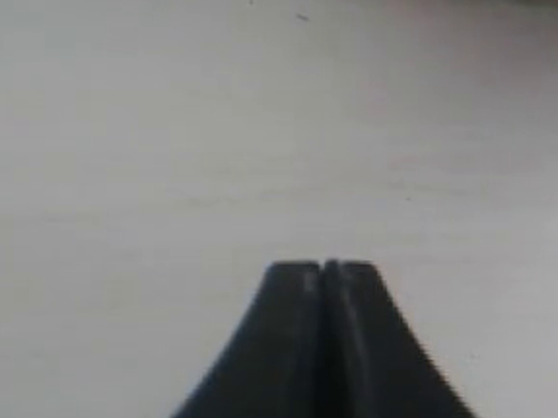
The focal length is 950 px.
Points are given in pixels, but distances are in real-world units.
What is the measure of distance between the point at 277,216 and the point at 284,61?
0.159ft

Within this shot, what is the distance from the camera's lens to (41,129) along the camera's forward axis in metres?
0.278

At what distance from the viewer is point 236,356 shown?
3.71 inches

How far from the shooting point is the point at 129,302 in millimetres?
283

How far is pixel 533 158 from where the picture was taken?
317mm

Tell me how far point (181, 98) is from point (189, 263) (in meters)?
0.049

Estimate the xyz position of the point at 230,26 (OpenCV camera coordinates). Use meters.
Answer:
(-0.015, -0.056, 0.292)

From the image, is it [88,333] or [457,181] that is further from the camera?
[457,181]

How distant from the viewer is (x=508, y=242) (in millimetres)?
313

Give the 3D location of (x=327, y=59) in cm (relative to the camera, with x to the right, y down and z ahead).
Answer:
(1.5, -4.7, 30.0)

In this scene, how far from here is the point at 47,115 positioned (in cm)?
27.8

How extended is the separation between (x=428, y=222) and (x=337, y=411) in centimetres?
21.4

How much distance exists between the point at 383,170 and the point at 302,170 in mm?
27

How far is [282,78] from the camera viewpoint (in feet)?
0.971

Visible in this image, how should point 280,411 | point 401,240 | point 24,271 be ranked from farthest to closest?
point 401,240 → point 24,271 → point 280,411

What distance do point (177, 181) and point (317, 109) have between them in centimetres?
4.9

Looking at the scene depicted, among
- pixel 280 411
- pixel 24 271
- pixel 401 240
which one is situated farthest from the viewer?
pixel 401 240

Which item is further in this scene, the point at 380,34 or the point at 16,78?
the point at 380,34

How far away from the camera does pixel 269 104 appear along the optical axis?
0.967 ft

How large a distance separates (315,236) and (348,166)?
2.4 centimetres

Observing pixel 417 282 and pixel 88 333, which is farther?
pixel 417 282

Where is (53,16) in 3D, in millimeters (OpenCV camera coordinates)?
(-66, -56, 279)

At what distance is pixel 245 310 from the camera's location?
0.950ft
